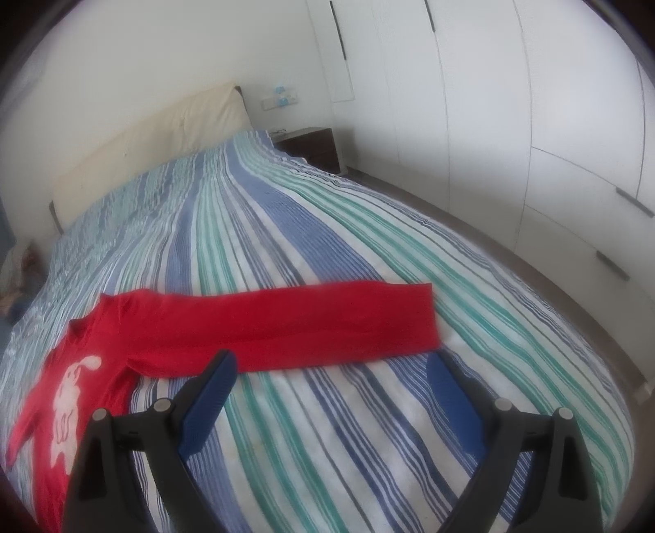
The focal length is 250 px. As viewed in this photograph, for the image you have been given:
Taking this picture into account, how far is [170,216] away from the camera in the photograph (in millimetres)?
670

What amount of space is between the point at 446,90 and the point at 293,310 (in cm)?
101.2

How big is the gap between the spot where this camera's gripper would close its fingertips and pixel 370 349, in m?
0.083

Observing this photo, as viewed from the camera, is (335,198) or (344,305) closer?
(344,305)

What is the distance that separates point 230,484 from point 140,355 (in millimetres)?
193

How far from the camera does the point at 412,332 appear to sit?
0.204 m

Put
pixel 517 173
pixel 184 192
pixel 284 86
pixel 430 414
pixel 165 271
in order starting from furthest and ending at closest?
pixel 284 86 → pixel 184 192 → pixel 517 173 → pixel 165 271 → pixel 430 414

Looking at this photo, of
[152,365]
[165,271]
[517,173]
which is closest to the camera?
[152,365]

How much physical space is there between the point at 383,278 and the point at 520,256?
84.2cm

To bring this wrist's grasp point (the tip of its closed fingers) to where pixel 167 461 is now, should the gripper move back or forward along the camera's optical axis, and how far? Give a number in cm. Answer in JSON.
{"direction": "back", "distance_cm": 8.5}

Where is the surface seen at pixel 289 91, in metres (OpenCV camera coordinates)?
(-0.293, -1.353, 1.397)

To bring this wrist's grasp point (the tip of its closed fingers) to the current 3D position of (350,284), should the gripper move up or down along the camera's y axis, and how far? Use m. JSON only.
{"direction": "up", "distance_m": 0.035}

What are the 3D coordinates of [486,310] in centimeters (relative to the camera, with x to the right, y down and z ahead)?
(14.2, 2.6, 19.8)

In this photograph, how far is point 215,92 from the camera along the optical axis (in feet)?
3.693

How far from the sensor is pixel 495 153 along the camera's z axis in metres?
0.664

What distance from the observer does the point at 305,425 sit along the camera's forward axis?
0.549 feet

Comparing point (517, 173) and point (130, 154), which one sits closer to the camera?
point (517, 173)

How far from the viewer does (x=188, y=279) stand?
0.340 meters

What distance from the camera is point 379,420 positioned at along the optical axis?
6.29 inches

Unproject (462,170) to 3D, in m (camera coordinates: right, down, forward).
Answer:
(0.540, -0.459, 0.861)

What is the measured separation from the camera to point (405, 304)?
222 millimetres

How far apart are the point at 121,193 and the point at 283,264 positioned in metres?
1.494

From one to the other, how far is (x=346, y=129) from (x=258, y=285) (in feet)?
5.570

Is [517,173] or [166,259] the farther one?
[517,173]

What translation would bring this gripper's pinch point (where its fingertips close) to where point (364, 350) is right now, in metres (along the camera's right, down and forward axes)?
(0.027, 0.020, 0.075)

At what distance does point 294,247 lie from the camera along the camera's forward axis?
326 mm

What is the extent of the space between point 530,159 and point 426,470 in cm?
87.5
